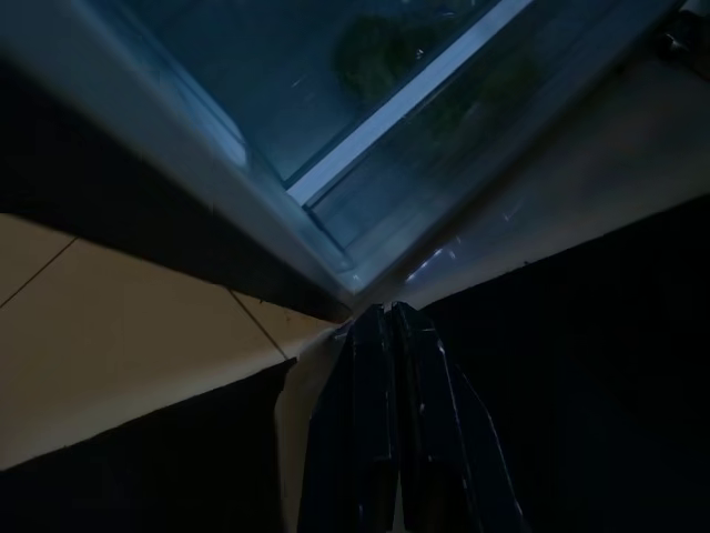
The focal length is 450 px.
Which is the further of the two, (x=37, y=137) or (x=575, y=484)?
(x=575, y=484)

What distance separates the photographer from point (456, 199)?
45.2 centimetres

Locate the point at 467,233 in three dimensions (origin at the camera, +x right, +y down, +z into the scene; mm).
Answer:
(124, -30, 513)

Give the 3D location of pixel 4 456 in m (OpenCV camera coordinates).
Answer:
(-0.390, 0.217, 0.492)

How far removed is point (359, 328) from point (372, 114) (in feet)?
0.57

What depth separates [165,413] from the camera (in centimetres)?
49.0

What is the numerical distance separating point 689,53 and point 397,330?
626mm

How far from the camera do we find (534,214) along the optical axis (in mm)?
513

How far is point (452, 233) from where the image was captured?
513 mm

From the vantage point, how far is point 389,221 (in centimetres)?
42.5

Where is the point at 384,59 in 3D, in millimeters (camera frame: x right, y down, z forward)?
(23, -184, 412)

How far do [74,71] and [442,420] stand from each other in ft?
0.28

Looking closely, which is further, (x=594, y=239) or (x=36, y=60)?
(x=594, y=239)

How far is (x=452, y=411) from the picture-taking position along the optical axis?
73 millimetres

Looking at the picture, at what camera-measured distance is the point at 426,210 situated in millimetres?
439

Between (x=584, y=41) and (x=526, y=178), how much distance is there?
149 mm

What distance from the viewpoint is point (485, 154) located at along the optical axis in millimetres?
439

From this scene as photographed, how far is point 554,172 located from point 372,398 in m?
0.51

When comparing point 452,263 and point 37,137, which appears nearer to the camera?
point 37,137

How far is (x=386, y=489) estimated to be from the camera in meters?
0.07
